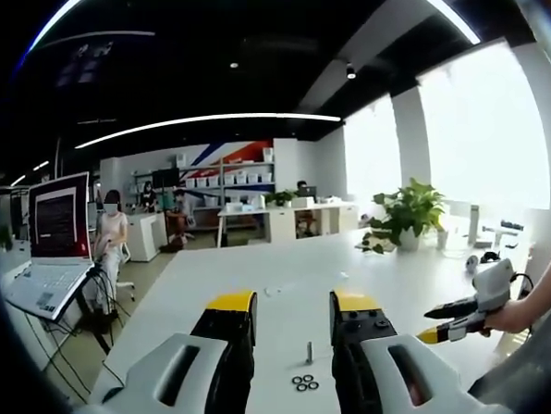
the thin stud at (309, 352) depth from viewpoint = 0.30 m.
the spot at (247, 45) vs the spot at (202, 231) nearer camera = The spot at (247, 45).
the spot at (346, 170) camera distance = 4.22 m.
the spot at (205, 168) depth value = 4.46 m.
